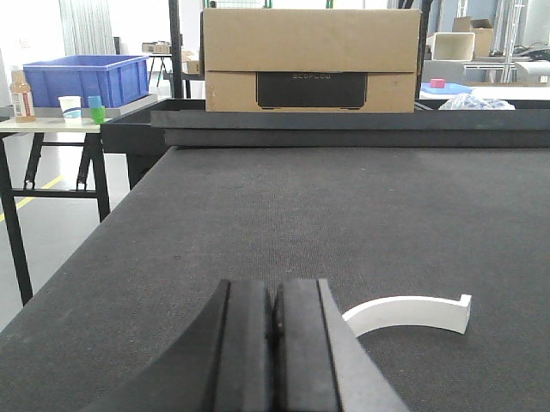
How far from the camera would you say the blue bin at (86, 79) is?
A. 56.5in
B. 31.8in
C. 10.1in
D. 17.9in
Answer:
A
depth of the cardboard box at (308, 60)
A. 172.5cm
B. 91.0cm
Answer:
B
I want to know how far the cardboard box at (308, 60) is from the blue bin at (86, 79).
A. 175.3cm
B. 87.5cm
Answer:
B
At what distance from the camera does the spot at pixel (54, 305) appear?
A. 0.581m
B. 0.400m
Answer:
B
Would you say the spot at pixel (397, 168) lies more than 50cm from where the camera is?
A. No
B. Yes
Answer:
B
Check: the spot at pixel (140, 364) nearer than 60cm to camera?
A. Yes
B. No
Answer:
A
